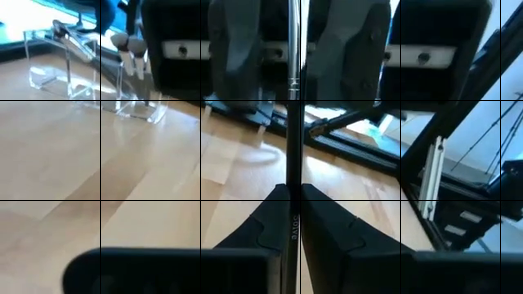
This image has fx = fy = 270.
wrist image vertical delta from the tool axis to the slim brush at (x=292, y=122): 3.2 cm up
